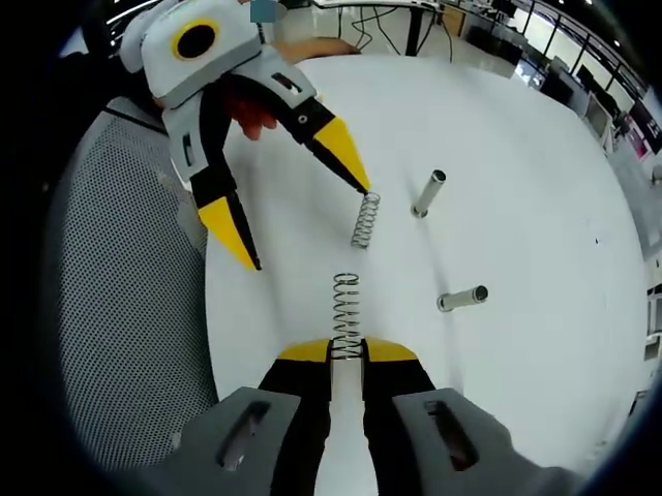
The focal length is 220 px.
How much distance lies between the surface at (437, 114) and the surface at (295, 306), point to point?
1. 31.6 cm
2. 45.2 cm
1. 31.6 cm
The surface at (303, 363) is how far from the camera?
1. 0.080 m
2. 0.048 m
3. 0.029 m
1. 0.080 m
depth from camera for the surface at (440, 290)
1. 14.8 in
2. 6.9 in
2. 6.9 in
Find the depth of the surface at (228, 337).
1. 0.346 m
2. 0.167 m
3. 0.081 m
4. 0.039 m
2. 0.167 m
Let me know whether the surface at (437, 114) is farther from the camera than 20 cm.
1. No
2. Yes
2. Yes
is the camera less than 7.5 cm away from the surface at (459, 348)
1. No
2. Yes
1. No
